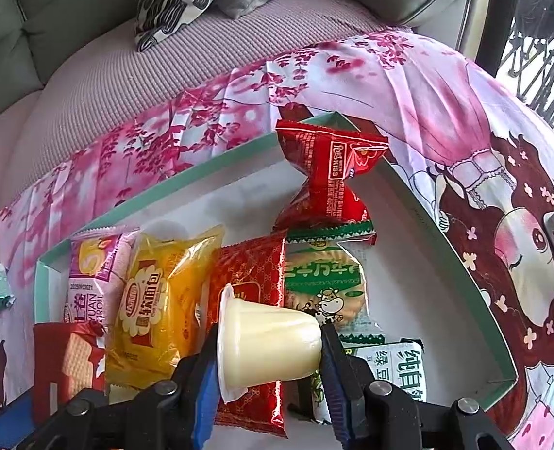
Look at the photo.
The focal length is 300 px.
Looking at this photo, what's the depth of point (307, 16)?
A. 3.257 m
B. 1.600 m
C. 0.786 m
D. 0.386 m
D
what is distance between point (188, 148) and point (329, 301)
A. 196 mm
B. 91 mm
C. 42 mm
A
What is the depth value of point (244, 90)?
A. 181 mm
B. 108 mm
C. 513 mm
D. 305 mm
D
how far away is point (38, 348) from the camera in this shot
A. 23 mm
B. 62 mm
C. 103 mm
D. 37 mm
C
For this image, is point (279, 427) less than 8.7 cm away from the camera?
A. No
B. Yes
A
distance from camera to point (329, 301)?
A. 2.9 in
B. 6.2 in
B
